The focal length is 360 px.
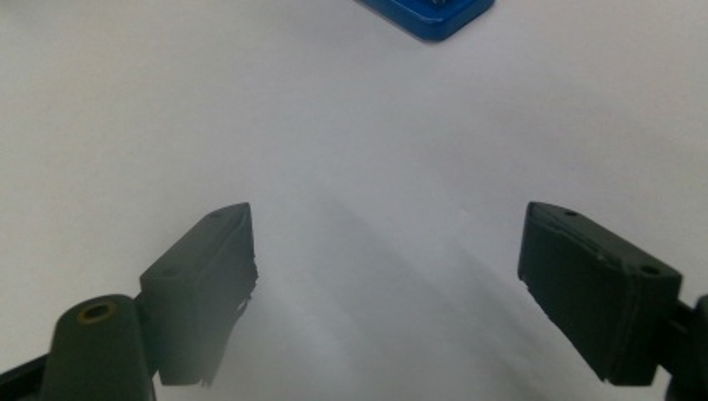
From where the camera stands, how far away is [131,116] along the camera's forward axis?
0.172m

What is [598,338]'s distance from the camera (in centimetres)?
7.0

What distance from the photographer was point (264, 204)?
0.144m

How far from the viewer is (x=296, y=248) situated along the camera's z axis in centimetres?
13.5

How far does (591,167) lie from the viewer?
138 mm

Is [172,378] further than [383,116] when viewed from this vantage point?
No

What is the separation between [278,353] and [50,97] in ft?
0.579

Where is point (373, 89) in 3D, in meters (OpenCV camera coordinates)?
(0.009, -0.050, 0.166)

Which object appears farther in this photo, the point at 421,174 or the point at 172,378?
the point at 421,174

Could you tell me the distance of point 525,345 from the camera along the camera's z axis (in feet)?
0.372

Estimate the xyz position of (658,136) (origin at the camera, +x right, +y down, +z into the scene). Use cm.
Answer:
(12.0, -2.5, 14.1)

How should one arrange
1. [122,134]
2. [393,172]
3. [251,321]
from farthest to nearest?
[122,134]
[393,172]
[251,321]

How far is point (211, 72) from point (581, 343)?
0.184m

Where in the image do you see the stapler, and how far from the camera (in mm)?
(429, 17), 167 mm

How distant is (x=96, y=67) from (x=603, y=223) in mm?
246

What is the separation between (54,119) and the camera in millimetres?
176

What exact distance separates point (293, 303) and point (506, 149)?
0.101 meters

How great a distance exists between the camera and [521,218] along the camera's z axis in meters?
0.132
